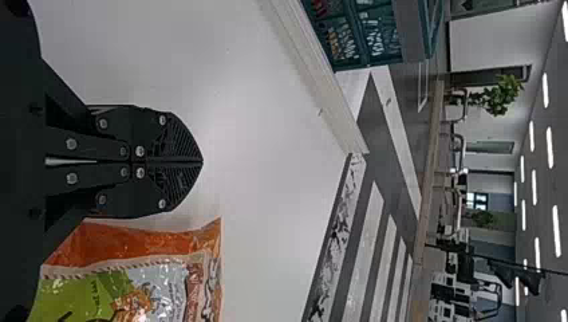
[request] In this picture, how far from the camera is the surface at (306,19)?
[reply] about 35.0 cm
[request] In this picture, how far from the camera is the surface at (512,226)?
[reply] about 1164.5 cm
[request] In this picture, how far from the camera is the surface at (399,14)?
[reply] about 36.8 cm
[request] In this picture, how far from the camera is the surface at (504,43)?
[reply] about 836.5 cm
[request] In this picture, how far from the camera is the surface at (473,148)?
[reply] about 1213.4 cm
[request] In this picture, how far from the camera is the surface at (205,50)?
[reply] about 27.8 cm
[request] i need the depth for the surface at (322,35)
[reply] about 44.1 cm
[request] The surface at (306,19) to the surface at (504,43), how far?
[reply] about 1065.0 cm
